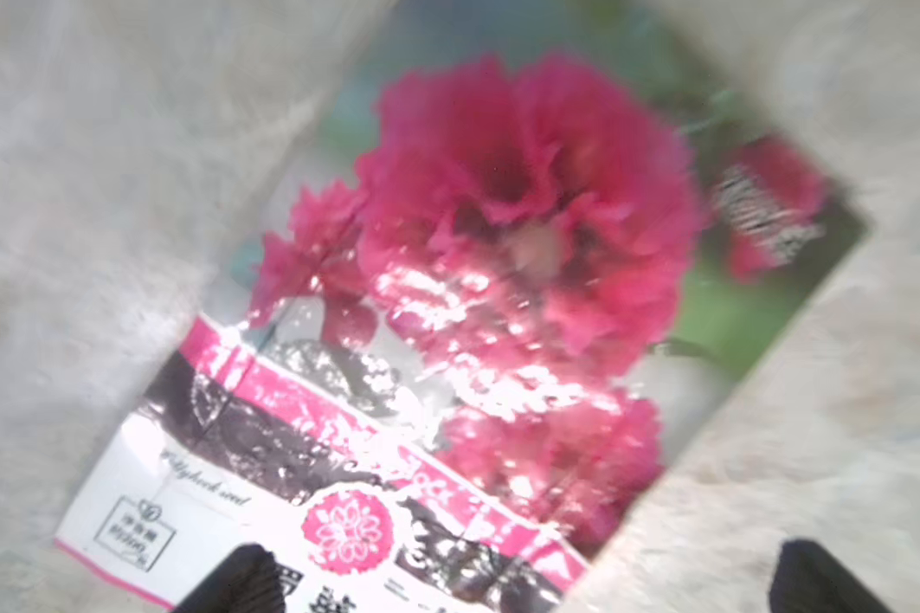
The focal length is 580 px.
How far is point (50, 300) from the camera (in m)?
0.13
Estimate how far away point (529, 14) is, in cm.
12.0
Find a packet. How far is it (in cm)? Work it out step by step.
Pixel: (550, 235)
Edge pixels: (265, 201), (663, 469)
Apparent span = sqrt((663 - 265)^2 + (469 - 201)^2) = 480 px
True span: about 11.3 cm
Distance = focal length * true span / apparent span = 580 * 11.3 / 480 = 13.7 cm
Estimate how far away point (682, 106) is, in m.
0.13
